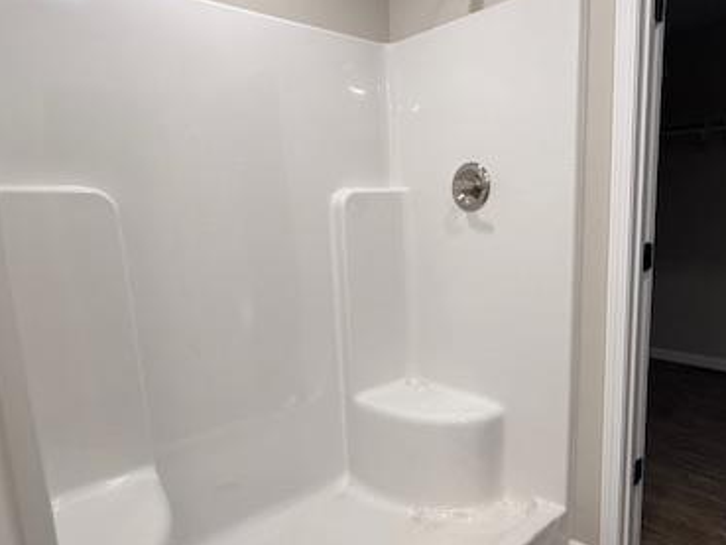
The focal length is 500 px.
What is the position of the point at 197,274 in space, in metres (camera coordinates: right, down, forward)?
(-0.53, 0.01, 1.72)

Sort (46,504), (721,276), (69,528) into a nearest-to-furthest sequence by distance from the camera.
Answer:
(46,504) → (69,528) → (721,276)

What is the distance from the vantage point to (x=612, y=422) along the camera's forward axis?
157cm

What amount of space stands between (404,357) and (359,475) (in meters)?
0.54

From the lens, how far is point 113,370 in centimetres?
153

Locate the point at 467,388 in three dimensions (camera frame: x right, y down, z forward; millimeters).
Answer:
(439, 481, 2005)

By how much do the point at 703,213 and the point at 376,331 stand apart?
10.0 ft

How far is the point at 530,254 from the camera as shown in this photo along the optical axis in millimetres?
1721

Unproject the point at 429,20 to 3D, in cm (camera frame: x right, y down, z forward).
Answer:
(28, -99, 203)

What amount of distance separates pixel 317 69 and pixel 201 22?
429 millimetres

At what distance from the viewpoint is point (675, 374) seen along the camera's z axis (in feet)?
11.9

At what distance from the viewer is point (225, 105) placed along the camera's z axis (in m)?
1.75

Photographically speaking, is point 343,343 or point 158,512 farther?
point 343,343

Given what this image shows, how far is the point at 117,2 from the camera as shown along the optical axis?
60.4 inches

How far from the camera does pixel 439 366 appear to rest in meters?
2.12

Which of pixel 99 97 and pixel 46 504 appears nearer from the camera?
pixel 46 504

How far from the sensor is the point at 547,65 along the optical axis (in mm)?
1610

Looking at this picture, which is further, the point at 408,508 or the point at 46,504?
the point at 408,508

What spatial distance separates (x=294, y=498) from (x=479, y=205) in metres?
1.36

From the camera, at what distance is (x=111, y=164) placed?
1.54 m

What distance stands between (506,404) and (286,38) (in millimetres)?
1567

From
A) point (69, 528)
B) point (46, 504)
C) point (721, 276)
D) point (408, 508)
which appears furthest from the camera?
point (721, 276)

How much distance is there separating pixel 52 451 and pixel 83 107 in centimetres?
95
